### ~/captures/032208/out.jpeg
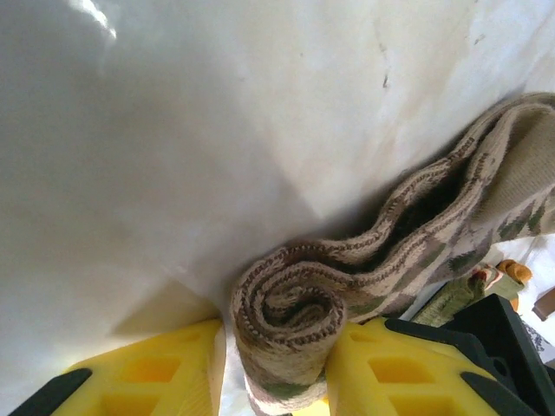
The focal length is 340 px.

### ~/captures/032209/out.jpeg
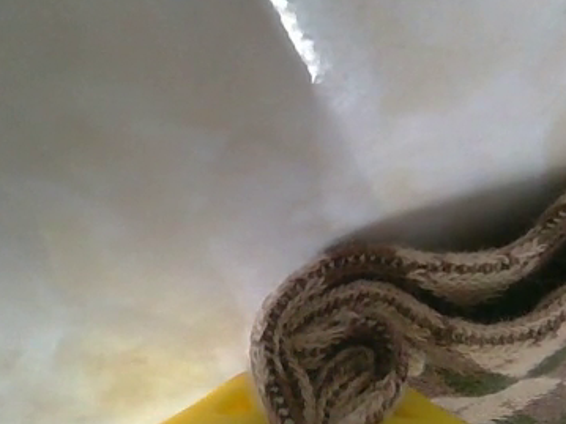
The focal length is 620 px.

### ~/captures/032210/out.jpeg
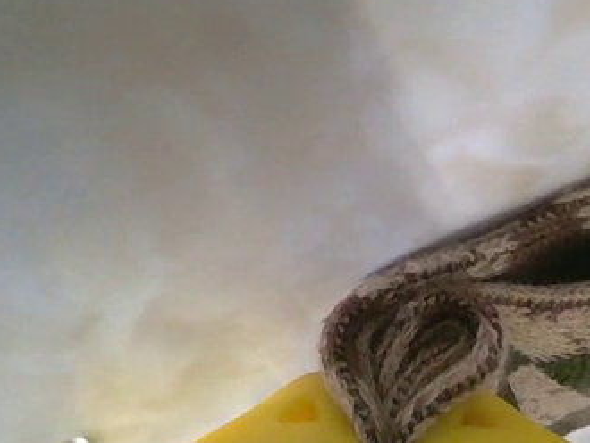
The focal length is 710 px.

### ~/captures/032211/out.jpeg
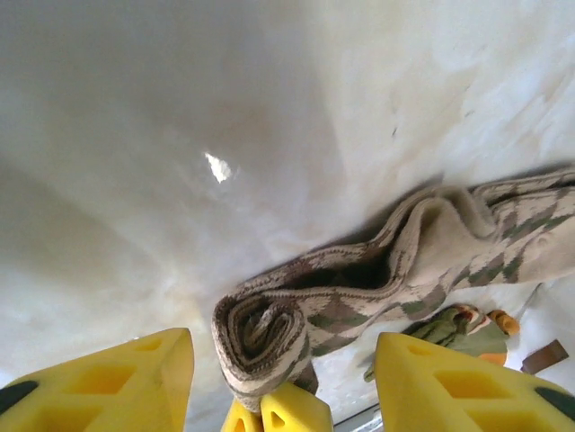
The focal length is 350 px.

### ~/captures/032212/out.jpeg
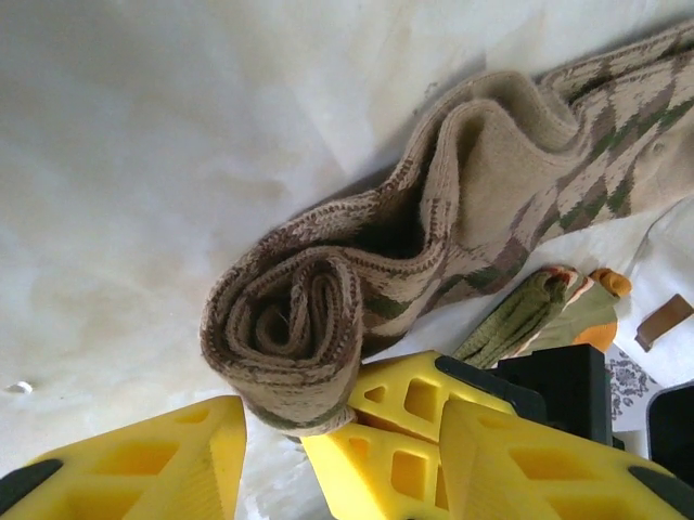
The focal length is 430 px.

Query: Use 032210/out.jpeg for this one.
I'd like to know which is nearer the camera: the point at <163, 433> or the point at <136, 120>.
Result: It looks like the point at <136, 120> is nearer.
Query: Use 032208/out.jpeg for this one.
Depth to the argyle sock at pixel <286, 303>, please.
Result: Around 8.2 centimetres.
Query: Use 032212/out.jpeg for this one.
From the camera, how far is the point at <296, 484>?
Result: Around 24.7 centimetres.
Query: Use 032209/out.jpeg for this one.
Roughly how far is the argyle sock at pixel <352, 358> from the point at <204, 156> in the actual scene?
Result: 3.8 centimetres or so.
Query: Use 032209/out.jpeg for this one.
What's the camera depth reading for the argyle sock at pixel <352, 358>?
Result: Somewhere near 8.7 centimetres.
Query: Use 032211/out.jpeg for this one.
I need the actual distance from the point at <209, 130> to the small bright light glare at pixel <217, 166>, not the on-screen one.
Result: Roughly 1.0 centimetres.
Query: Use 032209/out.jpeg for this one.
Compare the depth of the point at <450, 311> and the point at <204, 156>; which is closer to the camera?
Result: Should be the point at <204, 156>.
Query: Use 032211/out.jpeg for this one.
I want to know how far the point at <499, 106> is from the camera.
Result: Roughly 12.0 centimetres from the viewpoint.
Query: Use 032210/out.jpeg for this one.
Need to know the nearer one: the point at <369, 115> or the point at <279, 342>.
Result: Should be the point at <369, 115>.
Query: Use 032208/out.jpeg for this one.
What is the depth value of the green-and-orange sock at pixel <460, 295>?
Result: Close to 21.3 centimetres.
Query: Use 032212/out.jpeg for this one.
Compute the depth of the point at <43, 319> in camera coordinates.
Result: I'd estimate 7.7 centimetres.
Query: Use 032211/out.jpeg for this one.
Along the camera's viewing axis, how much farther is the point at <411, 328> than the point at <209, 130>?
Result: Around 18.2 centimetres, I think.
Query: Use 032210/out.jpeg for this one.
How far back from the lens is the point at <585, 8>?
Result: Close to 6.4 centimetres.
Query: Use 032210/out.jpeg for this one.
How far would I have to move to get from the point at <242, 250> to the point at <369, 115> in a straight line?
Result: Estimated: 2.0 centimetres.
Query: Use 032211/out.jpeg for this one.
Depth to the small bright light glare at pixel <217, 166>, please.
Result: 8.5 centimetres, roughly.
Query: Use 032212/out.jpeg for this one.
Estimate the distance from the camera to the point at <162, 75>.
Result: Estimated at 6.2 centimetres.
